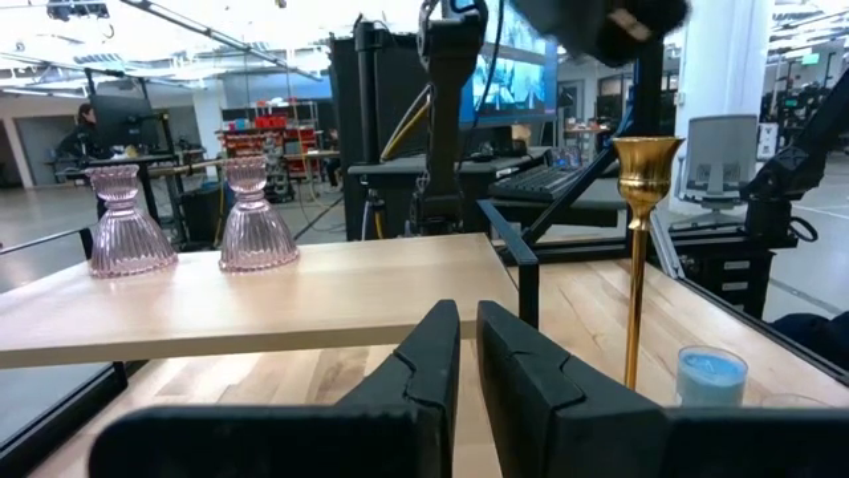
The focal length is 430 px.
The planar move that aligns the end effector with the gold candle stick holder at pixel [646, 153] is 0.11 m to the right and 0.02 m up.
The left-right offset of the pink vase at pixel [130, 251] with respect to the end effector is 0.28 m to the left.
The camera is separated from the pink vase at pixel [130, 251] by 0.38 m.
